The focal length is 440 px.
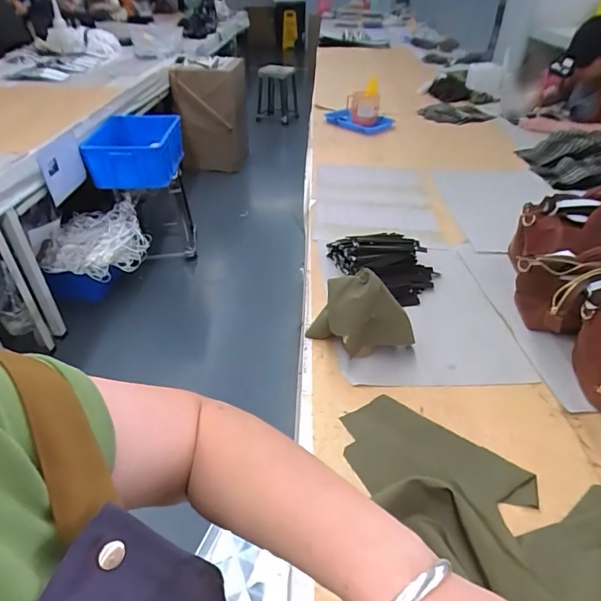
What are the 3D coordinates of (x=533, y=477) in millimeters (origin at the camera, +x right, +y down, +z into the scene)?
(340, 259, 637)

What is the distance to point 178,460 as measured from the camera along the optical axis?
0.307 metres

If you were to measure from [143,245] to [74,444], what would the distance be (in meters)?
1.890

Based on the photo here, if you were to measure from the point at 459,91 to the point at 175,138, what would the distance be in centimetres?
136.6

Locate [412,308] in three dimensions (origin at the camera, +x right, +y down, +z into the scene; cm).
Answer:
(24.3, 1.7, 94.3)

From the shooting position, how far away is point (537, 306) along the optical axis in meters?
0.885

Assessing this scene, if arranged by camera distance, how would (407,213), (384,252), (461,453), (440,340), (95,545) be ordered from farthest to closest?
1. (407,213)
2. (384,252)
3. (440,340)
4. (461,453)
5. (95,545)

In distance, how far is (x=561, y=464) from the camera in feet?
2.153

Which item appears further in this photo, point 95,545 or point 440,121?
point 440,121

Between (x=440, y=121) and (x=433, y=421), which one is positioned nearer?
(x=433, y=421)

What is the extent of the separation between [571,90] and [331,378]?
171.2cm

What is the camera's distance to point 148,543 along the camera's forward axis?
8.55 inches

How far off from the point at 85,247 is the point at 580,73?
2.051 metres

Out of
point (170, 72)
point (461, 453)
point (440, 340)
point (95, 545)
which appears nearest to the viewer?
point (95, 545)

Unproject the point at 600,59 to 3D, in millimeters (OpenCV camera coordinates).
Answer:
(1060, -851, 1540)

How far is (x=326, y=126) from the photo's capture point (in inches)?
71.90

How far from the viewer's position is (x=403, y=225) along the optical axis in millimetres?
1292

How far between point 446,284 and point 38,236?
152.4 cm

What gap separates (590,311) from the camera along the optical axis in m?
0.693

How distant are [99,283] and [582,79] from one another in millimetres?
2092

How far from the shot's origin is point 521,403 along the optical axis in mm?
757

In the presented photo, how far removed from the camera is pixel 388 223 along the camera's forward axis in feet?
4.358
